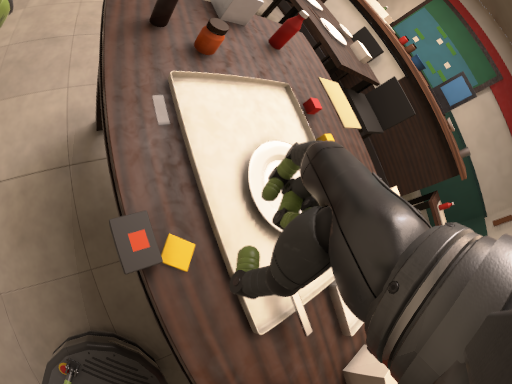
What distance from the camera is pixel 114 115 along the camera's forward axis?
0.36 metres

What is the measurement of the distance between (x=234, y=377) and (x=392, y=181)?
2.52 meters

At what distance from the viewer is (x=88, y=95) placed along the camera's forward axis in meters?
1.00

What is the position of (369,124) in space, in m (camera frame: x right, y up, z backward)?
(0.911, 0.542, -1.685)

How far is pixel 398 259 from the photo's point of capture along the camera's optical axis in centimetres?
6.3

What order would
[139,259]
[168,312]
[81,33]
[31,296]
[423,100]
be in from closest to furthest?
1. [139,259]
2. [168,312]
3. [31,296]
4. [81,33]
5. [423,100]

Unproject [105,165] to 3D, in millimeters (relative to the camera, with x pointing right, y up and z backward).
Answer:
(-737, 130, -985)

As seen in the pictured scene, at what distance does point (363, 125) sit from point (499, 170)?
3.38 metres

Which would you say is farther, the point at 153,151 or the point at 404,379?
the point at 153,151

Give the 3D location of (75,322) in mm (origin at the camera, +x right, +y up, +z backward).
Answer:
(-774, -560, -688)

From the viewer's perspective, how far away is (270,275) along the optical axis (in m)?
0.12

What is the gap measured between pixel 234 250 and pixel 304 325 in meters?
0.20

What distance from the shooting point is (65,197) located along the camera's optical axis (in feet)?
2.72

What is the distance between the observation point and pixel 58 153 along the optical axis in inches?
33.42

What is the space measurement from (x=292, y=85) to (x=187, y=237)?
597 millimetres

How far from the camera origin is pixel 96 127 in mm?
966

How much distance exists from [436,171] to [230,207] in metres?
2.35

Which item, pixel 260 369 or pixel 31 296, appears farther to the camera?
pixel 31 296

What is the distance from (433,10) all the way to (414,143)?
125.58 inches

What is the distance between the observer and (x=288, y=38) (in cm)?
70.4

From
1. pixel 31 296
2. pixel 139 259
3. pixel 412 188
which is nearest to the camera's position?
pixel 139 259

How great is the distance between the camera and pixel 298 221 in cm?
10.4

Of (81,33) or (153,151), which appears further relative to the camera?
(81,33)
